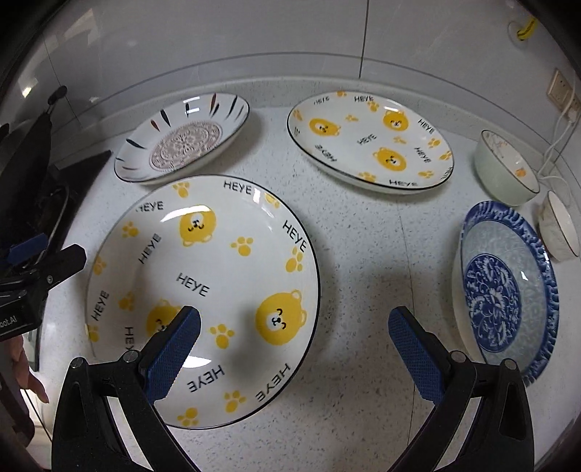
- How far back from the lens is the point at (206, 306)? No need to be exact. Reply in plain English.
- I'd estimate 0.15m.
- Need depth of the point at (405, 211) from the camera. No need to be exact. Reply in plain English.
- 0.19m, roughly.
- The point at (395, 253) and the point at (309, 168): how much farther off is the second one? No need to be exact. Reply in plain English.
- 0.05m more distance.
